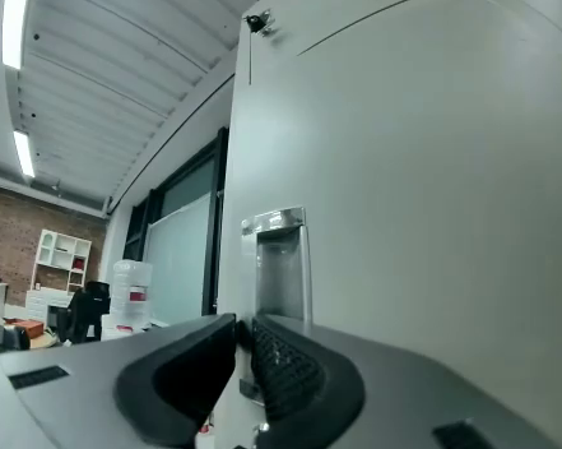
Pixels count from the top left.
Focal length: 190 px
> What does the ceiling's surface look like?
The ceiling is pale with long parallel ridges running along it.
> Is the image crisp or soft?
Fairly soft and slightly blurry
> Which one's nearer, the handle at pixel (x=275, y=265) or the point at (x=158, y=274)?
The handle at pixel (x=275, y=265)
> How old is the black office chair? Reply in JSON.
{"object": "black office chair", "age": null, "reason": "The photo can't show how old the chair is."}
